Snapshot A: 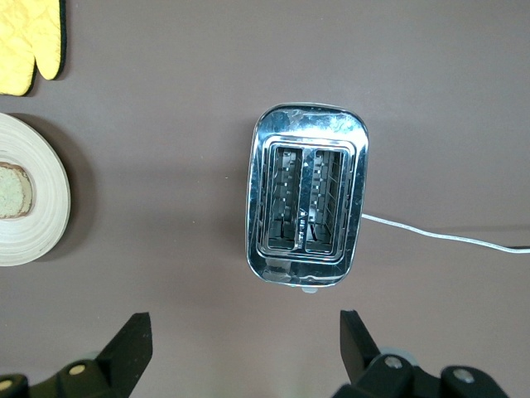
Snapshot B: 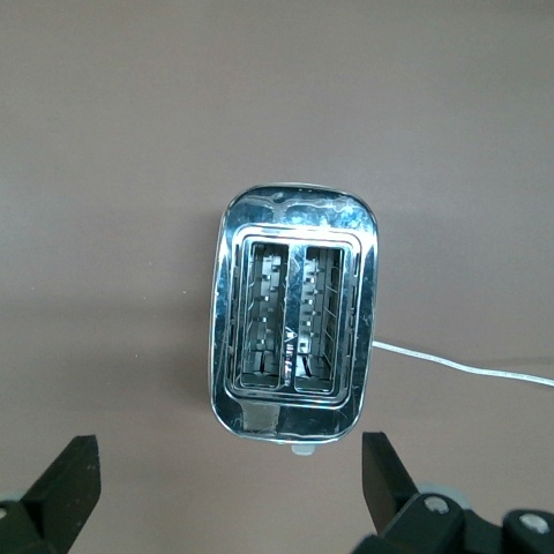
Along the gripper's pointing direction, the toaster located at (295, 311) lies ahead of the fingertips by 0.26 metres.
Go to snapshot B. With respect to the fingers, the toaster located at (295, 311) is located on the right.
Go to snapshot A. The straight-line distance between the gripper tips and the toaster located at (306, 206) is 0.28 metres.
